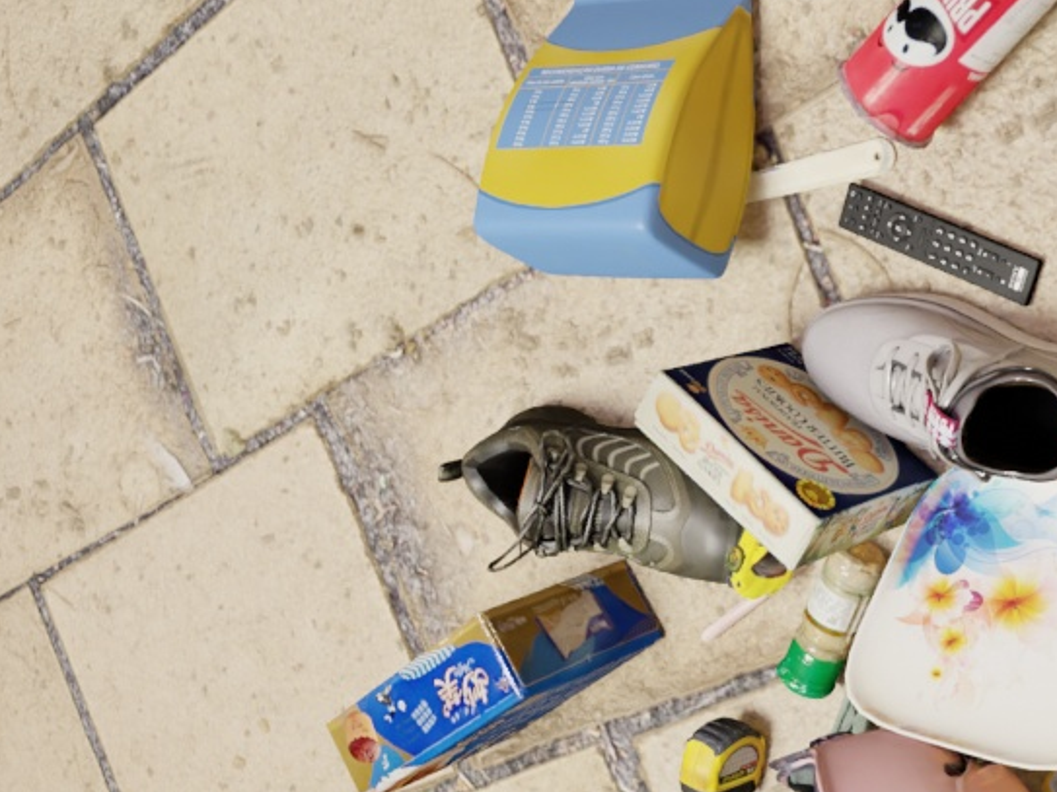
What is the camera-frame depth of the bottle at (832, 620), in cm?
118.8
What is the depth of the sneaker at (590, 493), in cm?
122.7
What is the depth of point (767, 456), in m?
1.097
